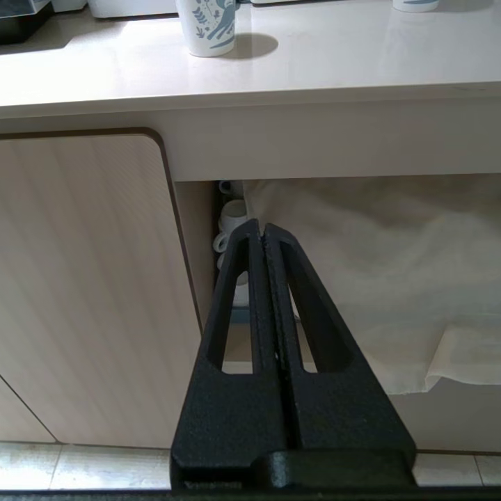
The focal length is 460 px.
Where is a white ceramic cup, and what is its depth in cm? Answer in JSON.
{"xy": [195, 19], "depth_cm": 46.6}
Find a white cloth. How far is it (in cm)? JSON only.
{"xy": [492, 272], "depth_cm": 70.4}
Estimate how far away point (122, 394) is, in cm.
87.8
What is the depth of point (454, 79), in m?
0.41
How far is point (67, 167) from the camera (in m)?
0.50
